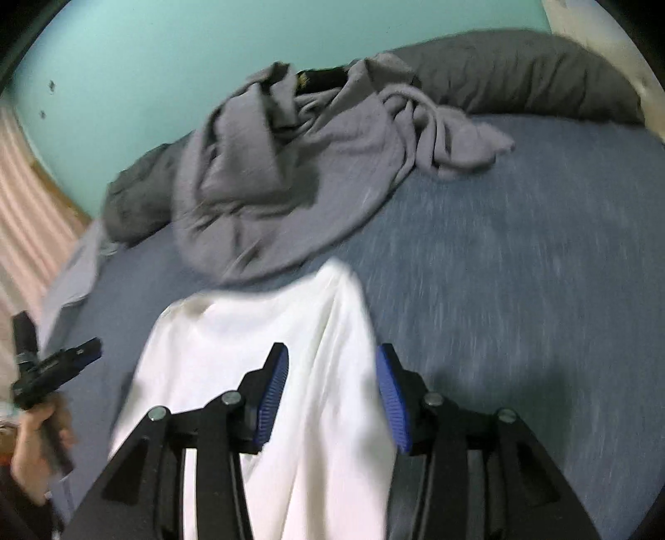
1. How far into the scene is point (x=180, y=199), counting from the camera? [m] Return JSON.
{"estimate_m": 0.385}
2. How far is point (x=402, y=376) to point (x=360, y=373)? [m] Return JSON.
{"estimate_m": 0.101}
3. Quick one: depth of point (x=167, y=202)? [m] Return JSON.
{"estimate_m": 0.583}
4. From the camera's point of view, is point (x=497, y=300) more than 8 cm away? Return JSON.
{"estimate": true}
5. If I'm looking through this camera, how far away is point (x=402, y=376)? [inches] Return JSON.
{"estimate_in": 3.4}
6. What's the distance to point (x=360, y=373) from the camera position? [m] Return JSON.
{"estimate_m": 0.182}
